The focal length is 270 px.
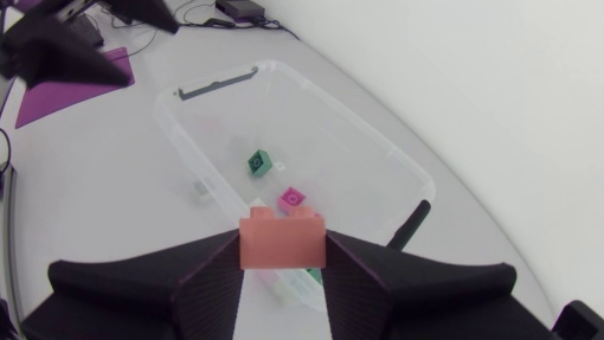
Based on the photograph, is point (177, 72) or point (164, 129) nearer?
point (164, 129)

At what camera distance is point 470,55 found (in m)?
0.46

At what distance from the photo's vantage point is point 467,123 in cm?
52.3

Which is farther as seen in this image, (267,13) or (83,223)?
(267,13)

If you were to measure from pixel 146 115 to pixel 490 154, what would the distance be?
0.74 meters

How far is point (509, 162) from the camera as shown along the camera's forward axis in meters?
0.46

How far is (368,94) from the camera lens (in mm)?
718

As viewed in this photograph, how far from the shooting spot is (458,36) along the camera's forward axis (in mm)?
460

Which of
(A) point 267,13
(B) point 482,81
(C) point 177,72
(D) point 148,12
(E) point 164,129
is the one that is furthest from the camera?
(A) point 267,13

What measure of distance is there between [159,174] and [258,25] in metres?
0.72

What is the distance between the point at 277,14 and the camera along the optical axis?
91.6cm

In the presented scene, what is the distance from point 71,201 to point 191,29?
71.2cm

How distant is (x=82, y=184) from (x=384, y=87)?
0.72 metres

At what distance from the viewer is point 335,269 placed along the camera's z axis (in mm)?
81

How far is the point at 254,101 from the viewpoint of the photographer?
1.250 feet

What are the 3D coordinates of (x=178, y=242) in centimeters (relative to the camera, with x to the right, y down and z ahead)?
(-17.0, 10.2, 33.7)

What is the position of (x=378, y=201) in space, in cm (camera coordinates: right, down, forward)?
(9.6, 4.0, 32.8)
